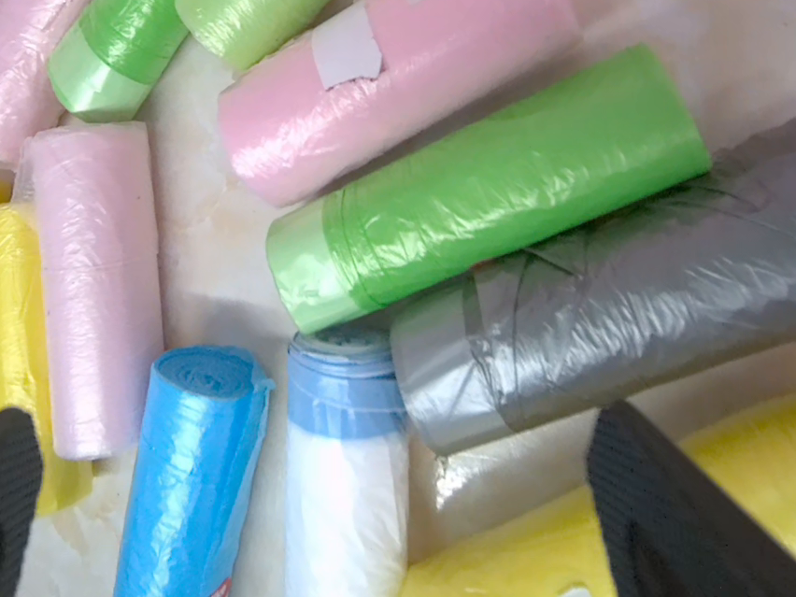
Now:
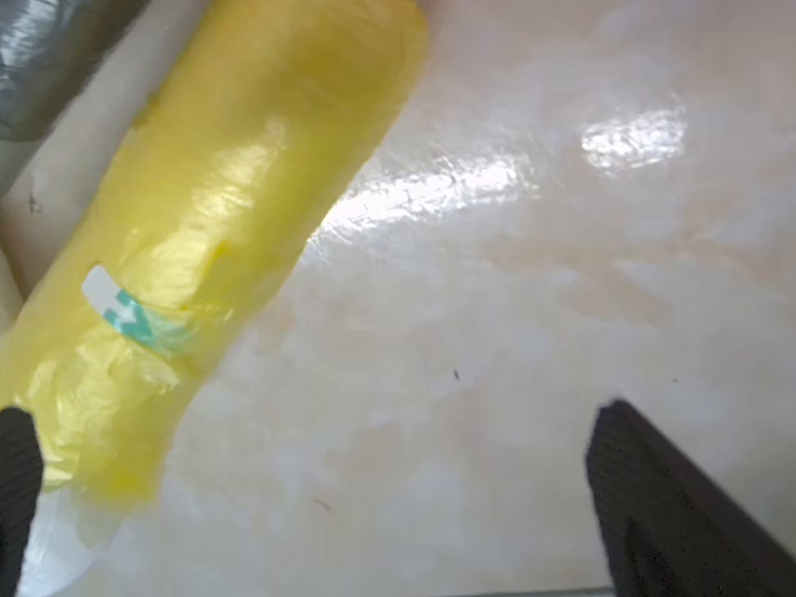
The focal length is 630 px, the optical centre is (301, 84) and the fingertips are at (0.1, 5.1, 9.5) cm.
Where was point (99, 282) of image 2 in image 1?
out of view
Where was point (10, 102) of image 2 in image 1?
[533, 403]
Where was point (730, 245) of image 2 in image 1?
out of view
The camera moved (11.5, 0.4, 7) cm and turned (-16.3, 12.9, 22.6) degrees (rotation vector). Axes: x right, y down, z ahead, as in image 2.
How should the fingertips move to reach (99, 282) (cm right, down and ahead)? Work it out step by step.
Same point in image 1: out of view, so can't triangulate
Depth ≈ 14.8 cm
Right of the camera ≈ -4.7 cm
Down from the camera ≈ 4.3 cm
From the fingertips = (right, down, depth) − fingertips = (-4.7, 4.3, 14.8) − (0.1, 5.1, 9.5) = (-4.8, -0.8, 5.3) cm
Would the fingertips close on that exact spot? no
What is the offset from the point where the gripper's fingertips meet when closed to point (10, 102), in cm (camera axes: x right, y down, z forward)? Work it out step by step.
Same point in image 1: (533, 403)
Lens distortion: small
Without the rotation = (533, 403) rotated by (16.3, -12.9, -22.6) degrees = (430, 122)
Disparity in x = 430 − 10 = 420 px
Pixels from centre = 430 − 301 = 129 px
Depth = (focal length × move right − pixels from centre × move ahead) ÷ disparity = (630 × 11.5 − 129 × 7) ÷ 420 = (7245 − 903) ÷ 420 = 6342 ÷ 420 = 15.1 cm
Right of the camera = (x − centre x) × depth ÷ focal length = (10 − 301) × 15.1 ÷ 630 = -7.0 cm
Down from the camera = (y − centre y) × depth ÷ focal length = (102 − 84) × 15.1 ÷ 630 = 0.4 cm
From the fingertips = (right, down, depth) − fingertips = (-7.0, 0.4, 15.1) − (0.1, 5.1, 9.5) = (-7.1, -4.7, 5.6) cm
Would the fingertips close on that exact spot? no
